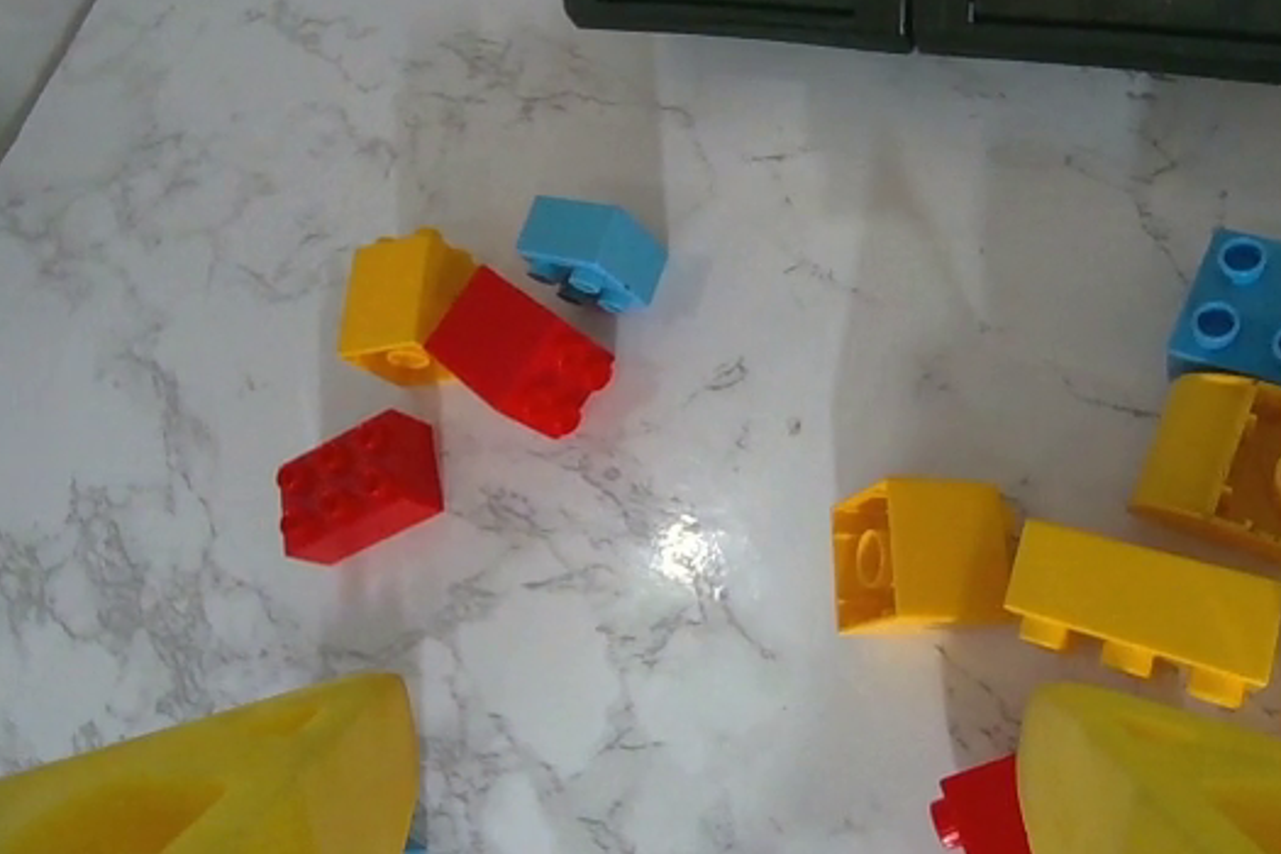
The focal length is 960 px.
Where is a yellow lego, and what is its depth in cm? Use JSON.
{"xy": [1191, 613], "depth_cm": 17.9}
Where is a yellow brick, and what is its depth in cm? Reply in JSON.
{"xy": [921, 545], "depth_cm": 20.9}
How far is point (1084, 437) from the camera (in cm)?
22.9
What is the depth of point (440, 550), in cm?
29.8
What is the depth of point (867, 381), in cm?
25.7
